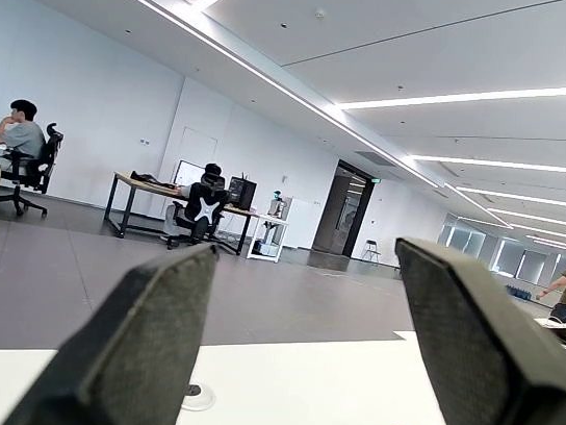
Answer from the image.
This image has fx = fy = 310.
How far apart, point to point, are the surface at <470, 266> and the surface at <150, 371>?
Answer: 0.070 m
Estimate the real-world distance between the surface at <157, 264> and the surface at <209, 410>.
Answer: 0.445 m
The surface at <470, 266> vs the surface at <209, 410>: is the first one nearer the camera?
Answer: Yep
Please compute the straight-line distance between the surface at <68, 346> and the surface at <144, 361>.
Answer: 0.013 m
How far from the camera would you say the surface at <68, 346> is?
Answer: 0.054 m
